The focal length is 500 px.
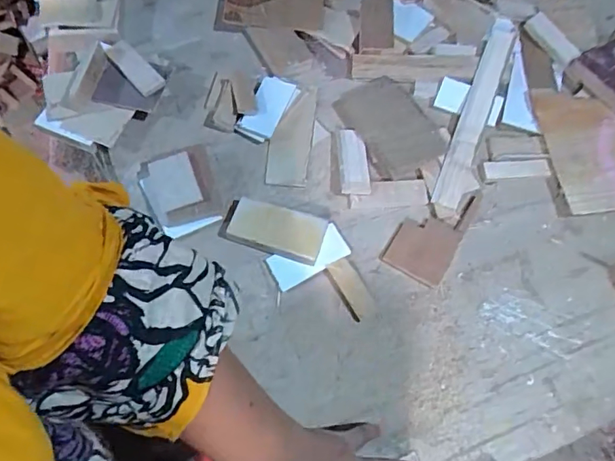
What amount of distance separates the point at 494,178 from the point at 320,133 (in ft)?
0.70

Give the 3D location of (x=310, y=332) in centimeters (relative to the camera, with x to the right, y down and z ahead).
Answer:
(0.2, 10.6, 52.6)

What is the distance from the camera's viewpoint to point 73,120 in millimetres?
575

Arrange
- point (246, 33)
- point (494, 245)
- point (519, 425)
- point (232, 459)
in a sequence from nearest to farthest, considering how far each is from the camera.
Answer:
point (232, 459)
point (519, 425)
point (494, 245)
point (246, 33)

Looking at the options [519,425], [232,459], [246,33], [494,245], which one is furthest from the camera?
[246,33]

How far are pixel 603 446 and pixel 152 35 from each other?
1137mm

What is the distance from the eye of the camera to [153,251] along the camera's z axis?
0.911ft

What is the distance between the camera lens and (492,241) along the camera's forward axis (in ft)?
1.92

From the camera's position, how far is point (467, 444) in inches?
19.39

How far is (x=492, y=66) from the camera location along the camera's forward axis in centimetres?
66.6

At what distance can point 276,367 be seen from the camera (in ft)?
1.67

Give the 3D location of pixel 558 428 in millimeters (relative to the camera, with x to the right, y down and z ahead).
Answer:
(242, 192, 505)

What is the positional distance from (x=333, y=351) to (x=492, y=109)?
14.17 inches

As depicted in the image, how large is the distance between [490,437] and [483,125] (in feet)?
1.17

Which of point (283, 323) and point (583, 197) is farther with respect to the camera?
point (583, 197)

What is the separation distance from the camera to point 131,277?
0.26 meters

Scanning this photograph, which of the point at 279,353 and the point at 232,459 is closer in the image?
the point at 232,459

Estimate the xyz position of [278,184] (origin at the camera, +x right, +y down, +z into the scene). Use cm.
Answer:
(-3.5, -5.4, 59.4)

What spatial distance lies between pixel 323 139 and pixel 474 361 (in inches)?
11.93

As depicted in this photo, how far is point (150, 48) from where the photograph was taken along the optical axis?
2.153 ft

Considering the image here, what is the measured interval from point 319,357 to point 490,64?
43.7cm

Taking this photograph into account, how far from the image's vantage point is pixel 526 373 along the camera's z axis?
526 millimetres

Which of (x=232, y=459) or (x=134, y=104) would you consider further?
(x=134, y=104)
